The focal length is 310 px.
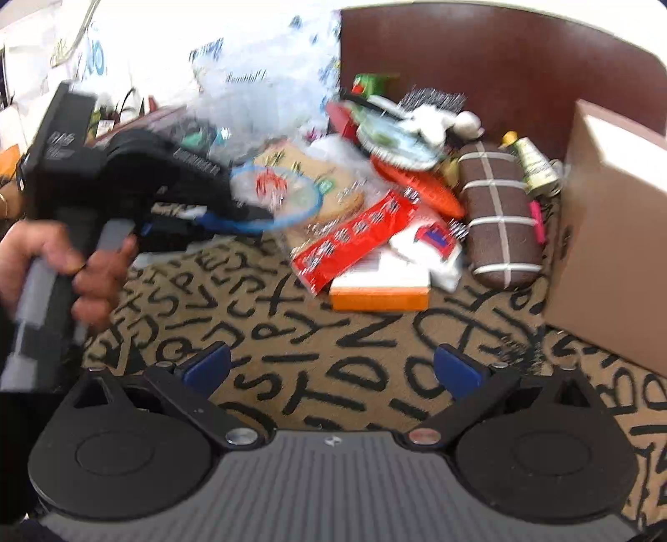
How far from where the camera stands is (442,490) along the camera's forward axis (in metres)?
0.039

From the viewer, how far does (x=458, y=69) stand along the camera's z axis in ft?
1.084

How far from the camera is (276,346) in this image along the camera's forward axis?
0.654 feet

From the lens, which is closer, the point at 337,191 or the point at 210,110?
the point at 337,191

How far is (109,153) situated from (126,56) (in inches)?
49.96

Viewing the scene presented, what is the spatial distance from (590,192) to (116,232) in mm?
271

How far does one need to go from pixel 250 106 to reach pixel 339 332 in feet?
1.551

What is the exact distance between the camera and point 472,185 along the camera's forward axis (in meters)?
0.241

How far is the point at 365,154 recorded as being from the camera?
1.044 feet

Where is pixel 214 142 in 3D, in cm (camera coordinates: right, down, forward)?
(-19.8, -21.0, 45.4)

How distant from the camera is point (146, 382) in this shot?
0.239 ft

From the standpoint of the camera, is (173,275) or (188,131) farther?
(188,131)

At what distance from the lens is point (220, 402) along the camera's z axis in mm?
166

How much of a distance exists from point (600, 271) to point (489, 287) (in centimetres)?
9.3

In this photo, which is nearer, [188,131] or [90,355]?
[90,355]

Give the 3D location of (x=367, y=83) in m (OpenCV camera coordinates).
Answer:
(0.048, -0.271, 0.389)

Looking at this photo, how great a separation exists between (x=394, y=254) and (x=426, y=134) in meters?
0.141

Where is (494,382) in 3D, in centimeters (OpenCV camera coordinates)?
(4.6, 3.2, 7.6)

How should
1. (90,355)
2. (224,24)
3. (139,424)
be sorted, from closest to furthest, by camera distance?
1. (139,424)
2. (90,355)
3. (224,24)

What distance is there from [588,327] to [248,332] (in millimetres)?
238

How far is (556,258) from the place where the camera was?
7.64 inches

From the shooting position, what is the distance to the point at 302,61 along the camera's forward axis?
18.12 inches

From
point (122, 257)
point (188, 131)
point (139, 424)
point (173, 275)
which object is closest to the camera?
point (139, 424)
